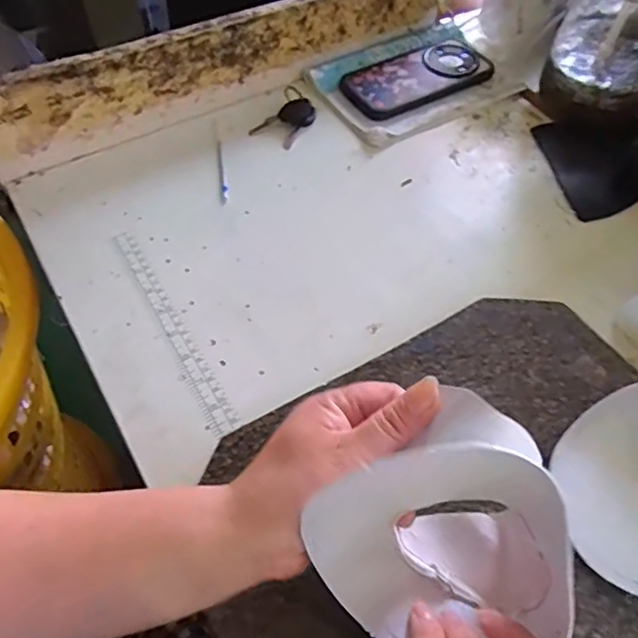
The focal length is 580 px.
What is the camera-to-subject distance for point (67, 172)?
22.48 inches

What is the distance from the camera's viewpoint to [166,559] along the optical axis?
274 mm

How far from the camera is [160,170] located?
573 millimetres

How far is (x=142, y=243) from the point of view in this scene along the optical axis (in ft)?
1.70

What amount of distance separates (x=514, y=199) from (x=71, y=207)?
419mm

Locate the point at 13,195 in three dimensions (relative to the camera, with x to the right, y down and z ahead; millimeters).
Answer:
(-289, -117, 544)

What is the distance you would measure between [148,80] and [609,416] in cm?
49.6

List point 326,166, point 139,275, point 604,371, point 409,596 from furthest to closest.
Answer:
point 326,166 → point 139,275 → point 604,371 → point 409,596

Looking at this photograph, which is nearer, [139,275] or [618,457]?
[618,457]

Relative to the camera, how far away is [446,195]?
55.6cm

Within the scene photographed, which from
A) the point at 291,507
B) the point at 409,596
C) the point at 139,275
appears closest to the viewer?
the point at 291,507

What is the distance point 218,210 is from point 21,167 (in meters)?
0.20

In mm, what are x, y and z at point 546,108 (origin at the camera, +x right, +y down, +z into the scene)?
(243, -225, 618)

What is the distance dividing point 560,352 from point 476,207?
0.571 feet

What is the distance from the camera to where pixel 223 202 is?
54.8cm

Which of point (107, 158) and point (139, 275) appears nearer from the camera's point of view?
point (139, 275)

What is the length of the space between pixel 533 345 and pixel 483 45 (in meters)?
0.42

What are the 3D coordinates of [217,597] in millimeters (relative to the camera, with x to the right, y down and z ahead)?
(-51, 140, 289)

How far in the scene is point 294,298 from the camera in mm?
486

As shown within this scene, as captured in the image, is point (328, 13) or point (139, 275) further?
point (328, 13)

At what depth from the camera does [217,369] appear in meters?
0.44

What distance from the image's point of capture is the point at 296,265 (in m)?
0.51

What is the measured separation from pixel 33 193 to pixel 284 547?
433 mm
